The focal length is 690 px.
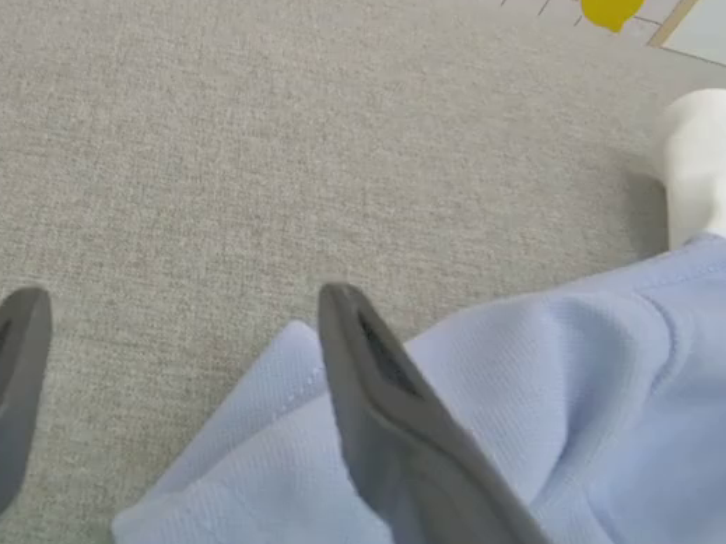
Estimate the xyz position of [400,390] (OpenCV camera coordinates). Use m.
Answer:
(0.004, 0.015, 0.093)

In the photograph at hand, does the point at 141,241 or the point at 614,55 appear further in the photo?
the point at 614,55

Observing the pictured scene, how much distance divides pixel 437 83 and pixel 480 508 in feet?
0.71

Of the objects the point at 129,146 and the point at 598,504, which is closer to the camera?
the point at 598,504

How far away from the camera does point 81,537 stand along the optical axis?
0.397 ft

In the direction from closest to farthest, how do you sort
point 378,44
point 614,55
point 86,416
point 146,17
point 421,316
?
point 86,416
point 421,316
point 146,17
point 378,44
point 614,55

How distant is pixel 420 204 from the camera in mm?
220

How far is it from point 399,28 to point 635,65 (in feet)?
0.39

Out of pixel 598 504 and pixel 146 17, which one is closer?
pixel 598 504

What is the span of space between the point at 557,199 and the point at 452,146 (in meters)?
0.04

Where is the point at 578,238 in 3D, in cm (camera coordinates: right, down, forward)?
(6.3, -1.1, 23.8)

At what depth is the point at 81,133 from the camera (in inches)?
7.42

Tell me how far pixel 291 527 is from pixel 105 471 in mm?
39

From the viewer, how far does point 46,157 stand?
17.8cm

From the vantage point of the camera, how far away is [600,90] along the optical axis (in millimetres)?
317

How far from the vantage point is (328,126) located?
0.23 m

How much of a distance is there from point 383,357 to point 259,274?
85mm

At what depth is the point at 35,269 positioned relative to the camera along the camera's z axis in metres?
0.15

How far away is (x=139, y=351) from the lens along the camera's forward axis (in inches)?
5.88

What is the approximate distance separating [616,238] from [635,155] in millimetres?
55

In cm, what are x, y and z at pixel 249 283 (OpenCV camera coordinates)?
(-2.8, 0.3, 17.5)

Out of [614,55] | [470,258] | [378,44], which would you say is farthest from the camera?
[614,55]

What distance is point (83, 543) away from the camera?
12.1cm
